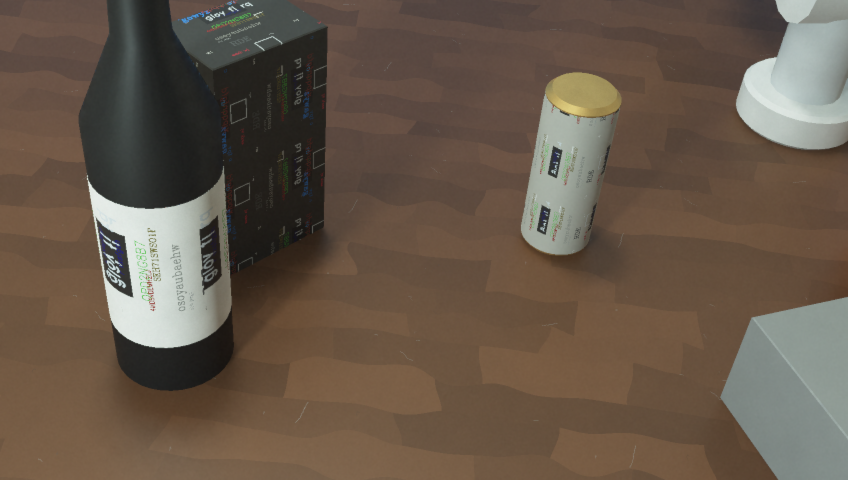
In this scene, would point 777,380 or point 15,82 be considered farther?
point 15,82

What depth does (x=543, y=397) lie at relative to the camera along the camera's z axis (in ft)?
2.285

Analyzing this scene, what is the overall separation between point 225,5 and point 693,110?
1.527 feet

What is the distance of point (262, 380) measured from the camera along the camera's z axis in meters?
0.689

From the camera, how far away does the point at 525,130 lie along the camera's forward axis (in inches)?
36.51

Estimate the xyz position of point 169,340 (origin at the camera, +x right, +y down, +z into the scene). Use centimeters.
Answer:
(-15.5, 6.1, 64.7)

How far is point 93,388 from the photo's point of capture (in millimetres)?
673

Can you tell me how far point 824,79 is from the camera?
35.92 inches

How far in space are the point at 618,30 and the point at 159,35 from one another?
0.639 metres

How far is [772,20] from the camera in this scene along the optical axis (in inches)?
43.94

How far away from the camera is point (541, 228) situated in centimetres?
78.8

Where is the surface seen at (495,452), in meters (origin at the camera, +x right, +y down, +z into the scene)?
(0.044, 0.132, 0.659)

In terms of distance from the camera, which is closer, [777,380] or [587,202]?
[777,380]

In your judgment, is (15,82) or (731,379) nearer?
(731,379)

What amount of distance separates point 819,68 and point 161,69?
23.49 inches

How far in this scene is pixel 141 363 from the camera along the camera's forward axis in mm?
663

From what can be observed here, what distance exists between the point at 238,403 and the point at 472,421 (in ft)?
0.489

